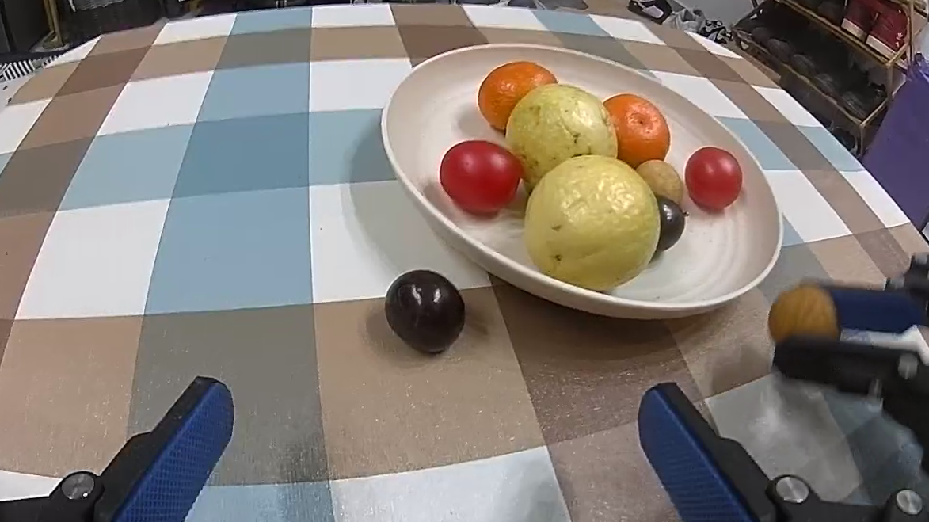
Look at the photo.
Looking at the picture, what's the actual width of the plum?
Answer:
roughly 3.1 centimeters
What's the camera's distance to the plum?
Answer:
roughly 17.0 centimeters
